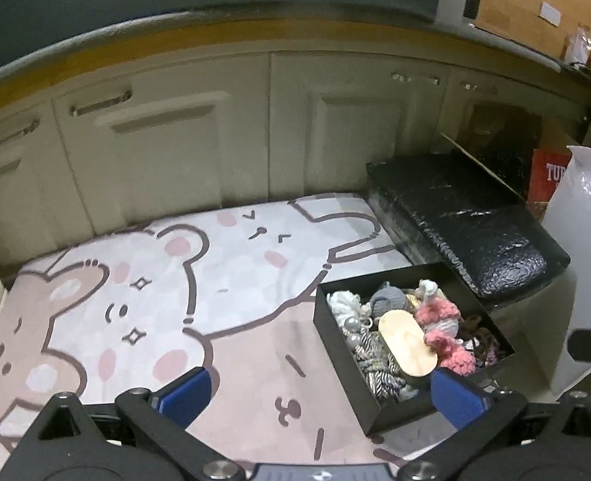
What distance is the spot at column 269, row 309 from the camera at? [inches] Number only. 18.1
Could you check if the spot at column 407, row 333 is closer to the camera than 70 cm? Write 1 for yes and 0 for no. 1
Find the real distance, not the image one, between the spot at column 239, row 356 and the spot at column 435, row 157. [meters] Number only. 0.540
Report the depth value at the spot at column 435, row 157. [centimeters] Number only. 65.4
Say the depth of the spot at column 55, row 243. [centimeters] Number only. 55.3
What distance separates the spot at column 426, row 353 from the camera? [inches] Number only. 13.1
